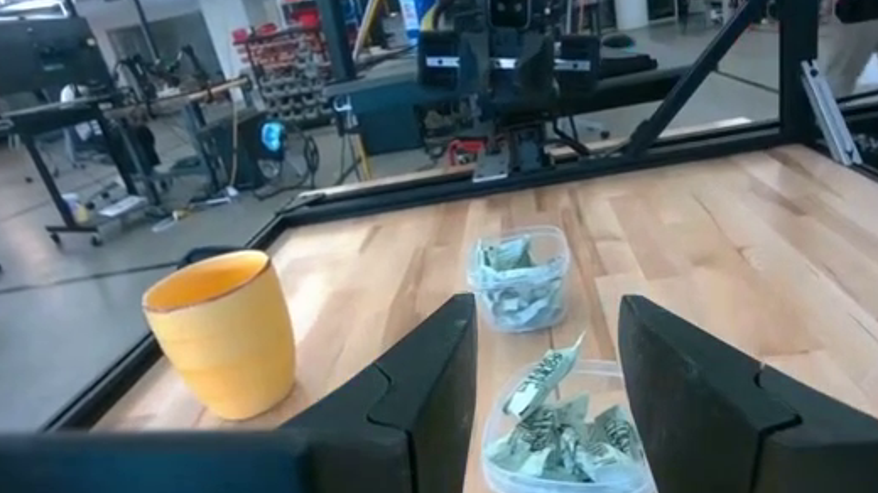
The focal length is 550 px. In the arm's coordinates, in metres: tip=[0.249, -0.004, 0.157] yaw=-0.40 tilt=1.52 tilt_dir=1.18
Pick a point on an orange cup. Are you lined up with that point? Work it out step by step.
Orange cup: at (215, 309)
Spot straight below the gripper: below the image
Offset right in the image ≈ -0.191 m
Offset up in the image ≈ 0.177 m
Image right, in the arm's axes = (cos(yaw), sin(yaw)) = (cos(-0.40), sin(-0.40)) = (0.921, -0.389)
Image up, in the arm's axes = (-sin(yaw), cos(yaw)) = (0.389, 0.921)
Move = offset right · image right + offset up · image up = -0.191 · (0.921, -0.389) + 0.177 · (0.389, 0.921) = (-0.107, 0.237) m
New position = tip + move = (0.249, -0.004) + (-0.107, 0.237) = (0.142, 0.233) m
Distance to move = √((-0.107)² + 0.237²) = 0.260 m
Lined up (within 0.02 m)? 0.260 ≥ 0.02, so no
